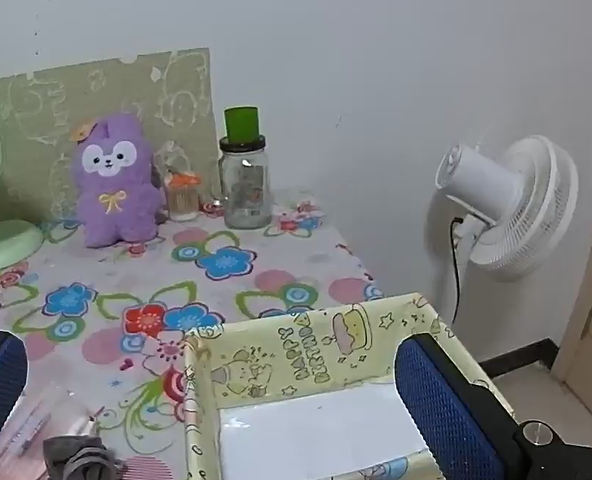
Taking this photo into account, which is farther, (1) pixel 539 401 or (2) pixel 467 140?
(1) pixel 539 401

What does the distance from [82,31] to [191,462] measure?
69.8 centimetres

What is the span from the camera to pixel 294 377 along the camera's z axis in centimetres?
36.0

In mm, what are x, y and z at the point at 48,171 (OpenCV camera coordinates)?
(-447, -123, 721)

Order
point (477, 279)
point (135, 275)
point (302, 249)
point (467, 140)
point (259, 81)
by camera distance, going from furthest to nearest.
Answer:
point (477, 279) → point (467, 140) → point (259, 81) → point (302, 249) → point (135, 275)

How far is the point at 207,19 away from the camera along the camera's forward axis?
2.246 ft

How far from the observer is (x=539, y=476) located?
6.2cm

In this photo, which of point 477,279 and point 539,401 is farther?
point 539,401

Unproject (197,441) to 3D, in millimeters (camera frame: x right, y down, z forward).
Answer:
(-52, 116, 234)

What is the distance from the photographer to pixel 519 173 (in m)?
0.771

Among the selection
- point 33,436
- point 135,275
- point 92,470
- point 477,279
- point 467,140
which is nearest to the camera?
point 92,470

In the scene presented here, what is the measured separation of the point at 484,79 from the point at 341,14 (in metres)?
0.352

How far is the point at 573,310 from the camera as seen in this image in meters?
1.222

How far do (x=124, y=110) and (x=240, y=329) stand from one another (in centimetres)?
54.4

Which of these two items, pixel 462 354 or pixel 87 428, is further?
pixel 87 428

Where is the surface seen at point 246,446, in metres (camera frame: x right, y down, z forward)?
(-0.033, 0.166, 0.331)

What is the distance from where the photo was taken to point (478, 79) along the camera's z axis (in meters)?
0.859

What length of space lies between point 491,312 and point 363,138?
0.668 metres

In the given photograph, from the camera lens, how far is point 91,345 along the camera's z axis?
1.472ft

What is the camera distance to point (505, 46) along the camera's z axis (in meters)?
0.842

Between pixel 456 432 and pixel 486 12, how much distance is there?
3.131 feet

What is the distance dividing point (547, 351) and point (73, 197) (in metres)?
1.496

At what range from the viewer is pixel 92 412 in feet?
1.189
